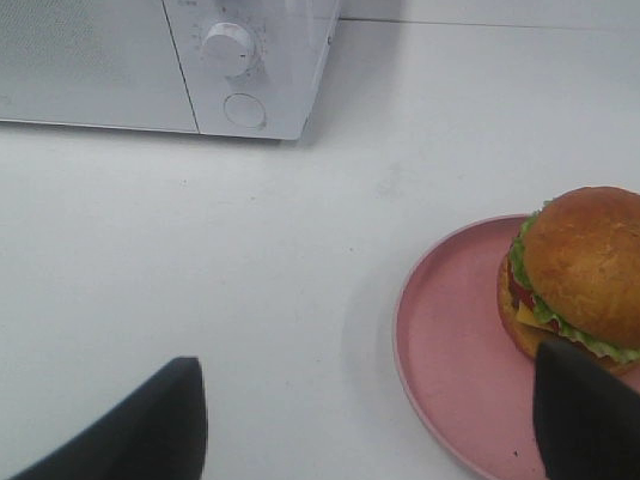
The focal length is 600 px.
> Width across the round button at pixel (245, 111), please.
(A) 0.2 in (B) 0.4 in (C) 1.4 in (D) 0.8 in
(C) 1.4 in
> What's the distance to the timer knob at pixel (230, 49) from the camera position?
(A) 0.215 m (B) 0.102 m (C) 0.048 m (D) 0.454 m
(D) 0.454 m
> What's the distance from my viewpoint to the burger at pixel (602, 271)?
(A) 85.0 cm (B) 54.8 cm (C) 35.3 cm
(C) 35.3 cm
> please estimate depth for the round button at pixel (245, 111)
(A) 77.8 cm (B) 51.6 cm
(B) 51.6 cm
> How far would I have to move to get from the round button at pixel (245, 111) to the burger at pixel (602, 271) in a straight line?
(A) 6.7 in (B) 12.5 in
(B) 12.5 in
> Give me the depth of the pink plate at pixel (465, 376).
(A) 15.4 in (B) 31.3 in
(A) 15.4 in
